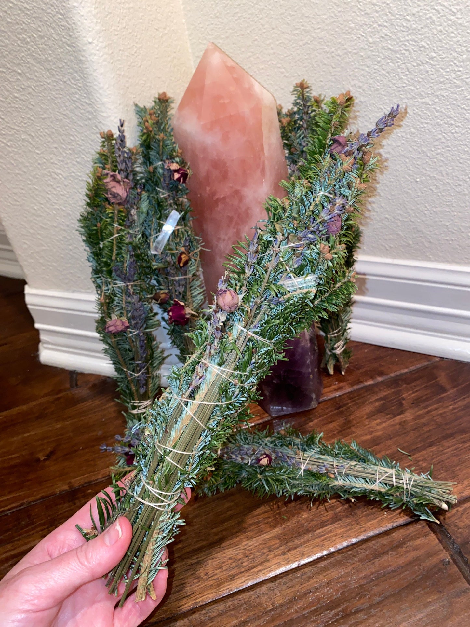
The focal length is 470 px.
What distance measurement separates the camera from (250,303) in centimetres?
47

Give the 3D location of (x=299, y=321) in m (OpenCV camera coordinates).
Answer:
(0.07, 0.01, 0.51)

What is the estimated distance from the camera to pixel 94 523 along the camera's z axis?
19.0 inches

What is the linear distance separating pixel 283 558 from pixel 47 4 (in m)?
0.80

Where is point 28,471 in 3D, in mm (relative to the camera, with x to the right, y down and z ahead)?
(-348, 267, 793)

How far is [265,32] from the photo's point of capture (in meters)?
0.75

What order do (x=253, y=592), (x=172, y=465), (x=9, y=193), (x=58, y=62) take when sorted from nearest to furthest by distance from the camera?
(x=172, y=465) → (x=253, y=592) → (x=58, y=62) → (x=9, y=193)

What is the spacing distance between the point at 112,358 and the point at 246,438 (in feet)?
0.85

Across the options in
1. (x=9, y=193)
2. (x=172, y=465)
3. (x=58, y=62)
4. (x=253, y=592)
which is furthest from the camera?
(x=9, y=193)

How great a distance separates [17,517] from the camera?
719mm

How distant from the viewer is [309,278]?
18.4 inches

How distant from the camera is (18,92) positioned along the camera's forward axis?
0.74 m

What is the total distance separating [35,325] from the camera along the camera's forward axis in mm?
1021

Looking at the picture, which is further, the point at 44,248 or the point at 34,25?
the point at 44,248

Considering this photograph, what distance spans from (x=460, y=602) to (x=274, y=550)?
0.71 ft

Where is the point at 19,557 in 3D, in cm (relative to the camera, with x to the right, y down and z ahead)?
(-30, 34, 66)

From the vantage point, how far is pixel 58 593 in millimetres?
445

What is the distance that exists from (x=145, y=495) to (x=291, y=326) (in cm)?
23

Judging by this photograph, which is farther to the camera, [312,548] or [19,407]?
[19,407]

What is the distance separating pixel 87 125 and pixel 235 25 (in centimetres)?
29

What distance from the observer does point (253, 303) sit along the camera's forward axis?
0.47m

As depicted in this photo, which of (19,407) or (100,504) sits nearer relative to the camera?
(100,504)

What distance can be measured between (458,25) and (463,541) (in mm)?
670
